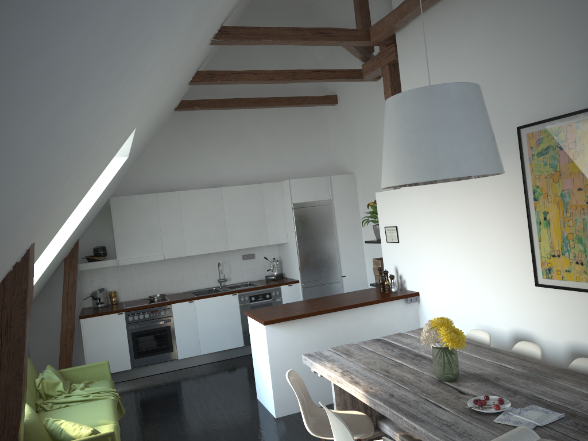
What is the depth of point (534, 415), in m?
2.39
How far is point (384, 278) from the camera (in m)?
5.50
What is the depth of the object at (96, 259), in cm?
683.2
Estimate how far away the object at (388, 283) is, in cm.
544.5
